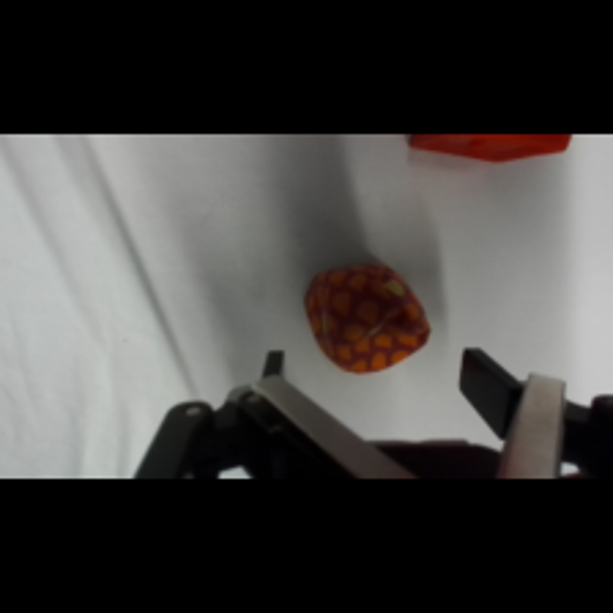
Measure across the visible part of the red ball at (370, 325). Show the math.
True size ≈ 6.6 cm
Edges: (343, 270), (391, 366)
Apparent size = √((391 − 343)² + (366 − 270)²) = 107 px
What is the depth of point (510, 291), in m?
0.22
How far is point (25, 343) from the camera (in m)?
0.22
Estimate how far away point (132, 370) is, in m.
0.23
